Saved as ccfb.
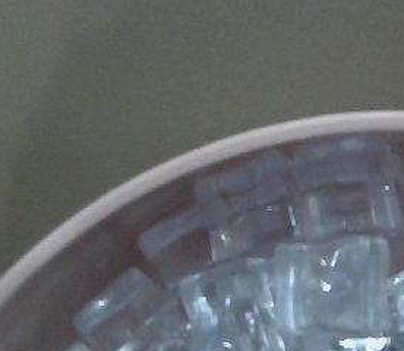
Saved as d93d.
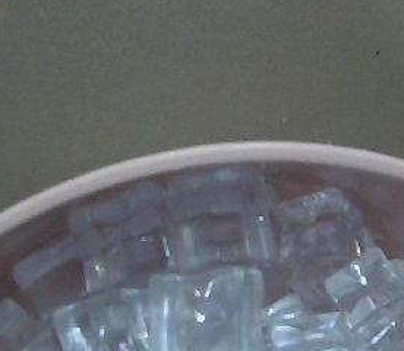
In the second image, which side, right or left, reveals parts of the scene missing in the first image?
right
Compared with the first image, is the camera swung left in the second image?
no
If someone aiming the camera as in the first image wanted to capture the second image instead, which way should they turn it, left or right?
right
